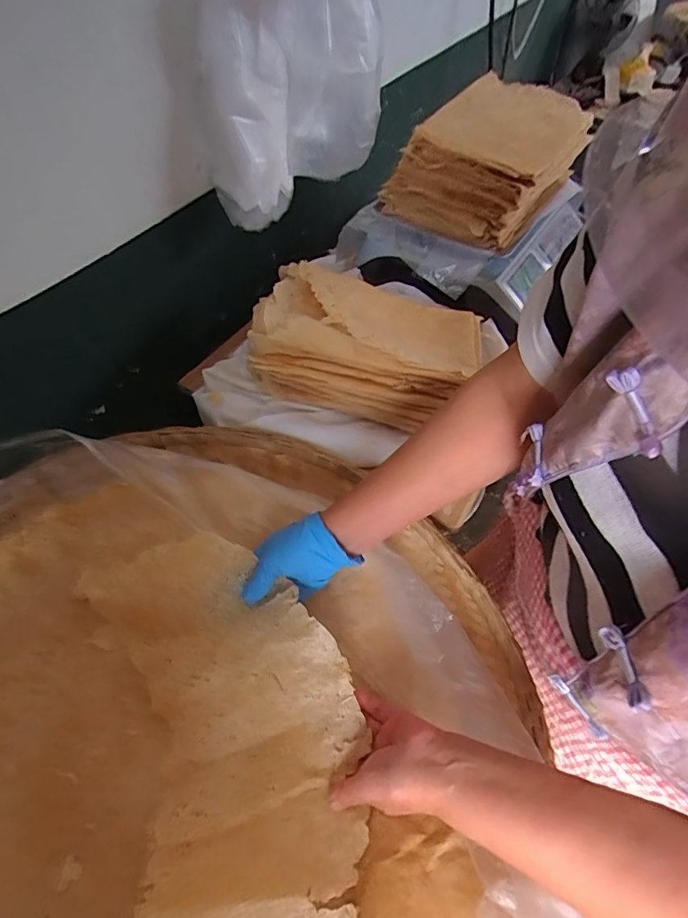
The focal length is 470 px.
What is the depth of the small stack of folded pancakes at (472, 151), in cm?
73.7
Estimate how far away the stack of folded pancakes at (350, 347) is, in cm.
65.0
